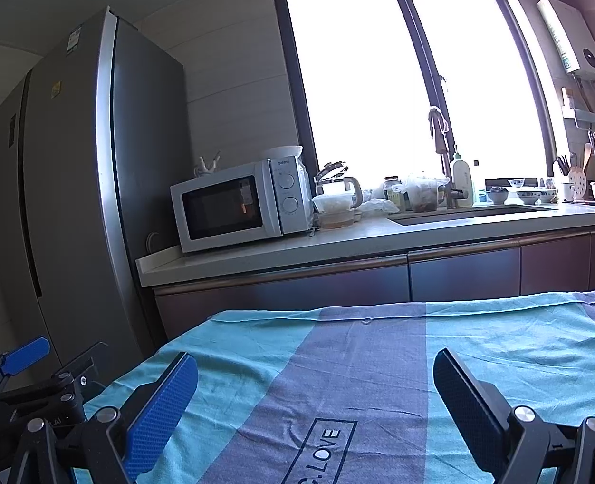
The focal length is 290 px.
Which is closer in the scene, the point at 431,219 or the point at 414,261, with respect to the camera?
the point at 414,261

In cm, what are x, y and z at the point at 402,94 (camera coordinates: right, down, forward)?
(50.2, -74.4, 125.3)

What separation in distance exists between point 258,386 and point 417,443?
190 millimetres

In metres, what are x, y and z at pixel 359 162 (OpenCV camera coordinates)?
(0.289, -0.379, 1.322)

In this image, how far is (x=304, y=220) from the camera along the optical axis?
921 millimetres

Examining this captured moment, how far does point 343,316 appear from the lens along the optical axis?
1.450ft

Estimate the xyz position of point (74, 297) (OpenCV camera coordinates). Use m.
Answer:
(-0.737, 0.157, 0.739)

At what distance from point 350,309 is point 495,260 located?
1.556 feet

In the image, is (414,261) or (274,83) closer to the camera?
(414,261)

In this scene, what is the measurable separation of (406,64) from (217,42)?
958 millimetres

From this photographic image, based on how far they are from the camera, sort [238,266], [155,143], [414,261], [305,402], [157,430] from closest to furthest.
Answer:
[157,430], [305,402], [414,261], [238,266], [155,143]

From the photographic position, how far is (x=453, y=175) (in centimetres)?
108.9

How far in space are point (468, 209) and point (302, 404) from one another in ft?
3.72

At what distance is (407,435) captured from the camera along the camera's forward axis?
18.5cm

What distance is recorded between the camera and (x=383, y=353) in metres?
0.32

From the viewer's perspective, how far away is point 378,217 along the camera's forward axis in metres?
1.12

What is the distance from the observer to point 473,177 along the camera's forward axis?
3.561ft

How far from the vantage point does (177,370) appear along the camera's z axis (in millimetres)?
96

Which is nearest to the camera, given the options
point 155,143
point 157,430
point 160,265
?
point 157,430

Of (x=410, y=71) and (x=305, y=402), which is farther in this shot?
(x=410, y=71)

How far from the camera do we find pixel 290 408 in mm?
254

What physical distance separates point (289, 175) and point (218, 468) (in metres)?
0.82

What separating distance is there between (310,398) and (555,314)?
35.2cm
